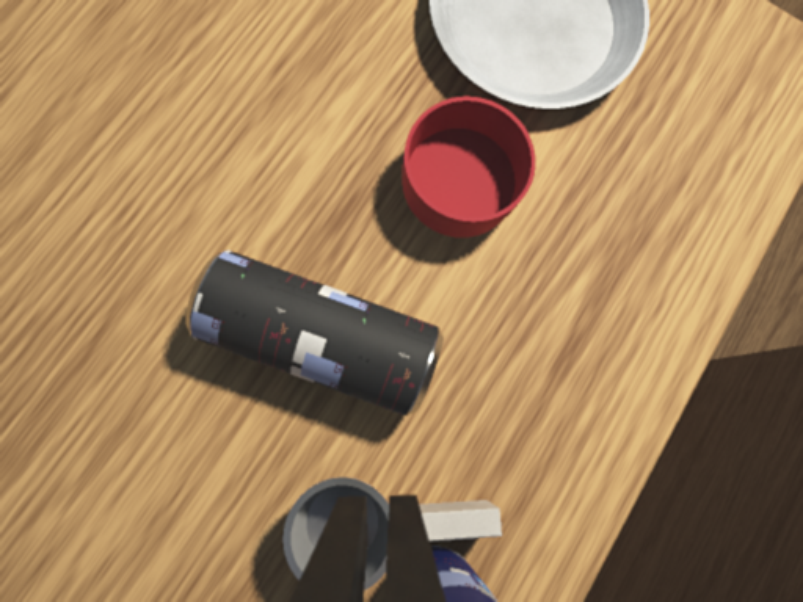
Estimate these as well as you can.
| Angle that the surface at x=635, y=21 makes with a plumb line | 44° |
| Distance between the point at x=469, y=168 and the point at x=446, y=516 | 8.3 inches |
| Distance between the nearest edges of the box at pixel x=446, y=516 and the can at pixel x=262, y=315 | 2.0 inches |
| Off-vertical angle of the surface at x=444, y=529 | 90° |
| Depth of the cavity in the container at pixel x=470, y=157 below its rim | 1.3 inches |
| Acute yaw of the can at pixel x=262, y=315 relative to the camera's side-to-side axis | 20° |
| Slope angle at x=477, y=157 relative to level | 0° |
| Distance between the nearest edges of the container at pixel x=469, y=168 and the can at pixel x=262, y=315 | 2.4 inches |
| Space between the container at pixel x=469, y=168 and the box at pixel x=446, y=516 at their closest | 6.2 inches |
